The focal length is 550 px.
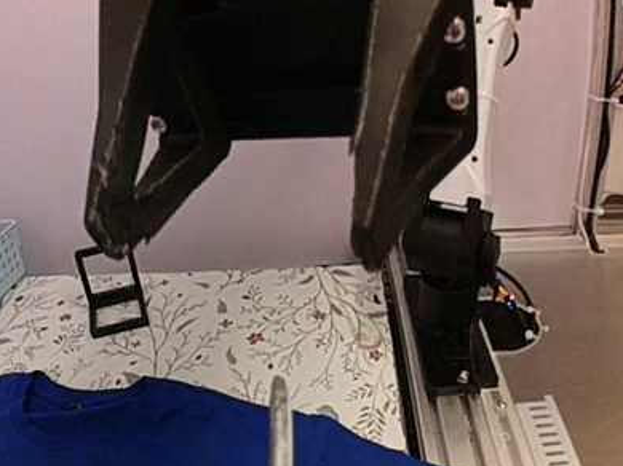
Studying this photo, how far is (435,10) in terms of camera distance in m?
0.11

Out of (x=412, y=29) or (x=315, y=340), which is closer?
(x=412, y=29)

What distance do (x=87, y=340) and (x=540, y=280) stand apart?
544 millimetres

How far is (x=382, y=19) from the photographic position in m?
0.11

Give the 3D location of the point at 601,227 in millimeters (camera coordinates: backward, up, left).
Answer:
(-738, 12, -433)

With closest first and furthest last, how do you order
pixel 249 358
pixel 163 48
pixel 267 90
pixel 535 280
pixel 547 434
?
pixel 163 48 < pixel 267 90 < pixel 547 434 < pixel 249 358 < pixel 535 280

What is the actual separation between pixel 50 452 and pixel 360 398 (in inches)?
11.29

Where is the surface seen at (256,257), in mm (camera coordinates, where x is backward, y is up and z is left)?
(-749, -34, 76)

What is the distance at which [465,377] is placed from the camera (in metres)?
0.47

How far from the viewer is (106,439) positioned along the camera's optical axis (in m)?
0.43

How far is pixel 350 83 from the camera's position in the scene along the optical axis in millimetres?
162

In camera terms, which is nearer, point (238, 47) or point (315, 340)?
point (238, 47)

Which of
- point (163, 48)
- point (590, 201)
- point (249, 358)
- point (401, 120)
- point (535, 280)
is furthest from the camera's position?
point (590, 201)

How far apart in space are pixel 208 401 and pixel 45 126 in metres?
0.46

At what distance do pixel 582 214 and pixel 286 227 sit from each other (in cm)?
41.8

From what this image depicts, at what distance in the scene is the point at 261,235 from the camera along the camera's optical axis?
737 mm

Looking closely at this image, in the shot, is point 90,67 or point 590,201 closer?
point 90,67

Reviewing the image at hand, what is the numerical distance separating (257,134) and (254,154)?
51.8 centimetres

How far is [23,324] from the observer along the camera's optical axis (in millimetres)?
612

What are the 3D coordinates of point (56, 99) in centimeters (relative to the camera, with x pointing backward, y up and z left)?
(-66.7, 18.5, 34.1)

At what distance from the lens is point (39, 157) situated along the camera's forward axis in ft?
2.31

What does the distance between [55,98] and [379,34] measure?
675 millimetres

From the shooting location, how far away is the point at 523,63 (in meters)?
0.64
